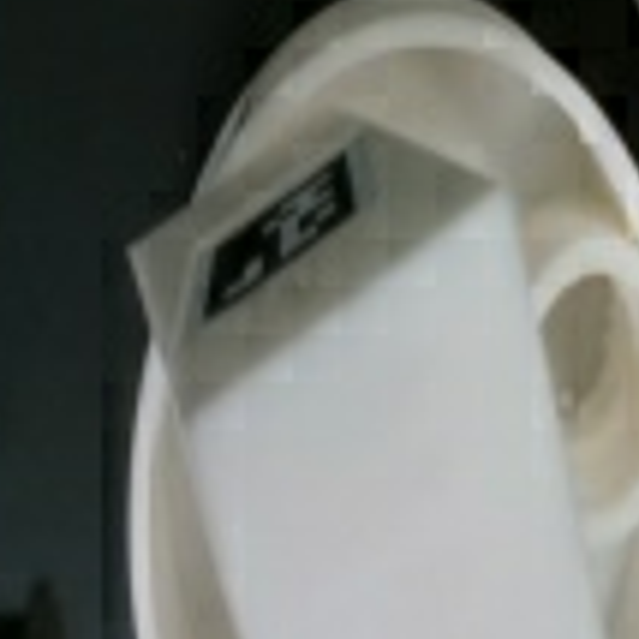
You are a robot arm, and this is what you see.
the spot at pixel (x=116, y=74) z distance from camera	0.185 m
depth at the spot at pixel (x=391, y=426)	0.096 m
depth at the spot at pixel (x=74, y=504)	0.197 m
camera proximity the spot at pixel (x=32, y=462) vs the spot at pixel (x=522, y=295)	the spot at pixel (x=522, y=295)
